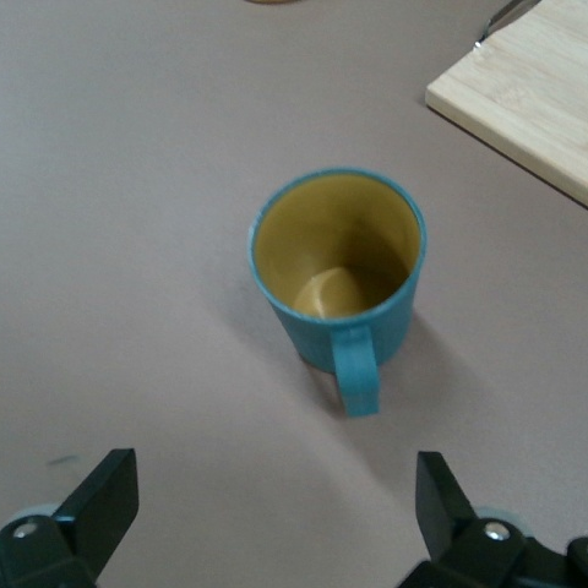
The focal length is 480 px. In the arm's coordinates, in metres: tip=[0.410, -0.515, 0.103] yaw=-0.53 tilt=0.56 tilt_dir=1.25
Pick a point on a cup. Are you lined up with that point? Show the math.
Cup: pixel (338, 263)
Going straight down, the gripper lands at: (316, 498)
Offset right in the image ≈ 0.021 m
Offset up in the image ≈ 0.143 m
Image right, in the arm's axes = (cos(yaw), sin(yaw)) = (cos(-0.53), sin(-0.53)) = (0.863, -0.506)
Image up, in the arm's axes = (-sin(yaw), cos(yaw)) = (0.506, 0.863)
Move = offset right × image right + offset up × image up = 0.021 × (0.863, -0.506) + 0.143 × (0.506, 0.863) = (0.090, 0.113) m
New position = tip + move = (0.410, -0.515) + (0.090, 0.113) = (0.500, -0.402) m
Distance to move = √(0.090² + 0.113²) = 0.144 m
Lined up (within 0.02 m)? 0.144 ≥ 0.02, so no
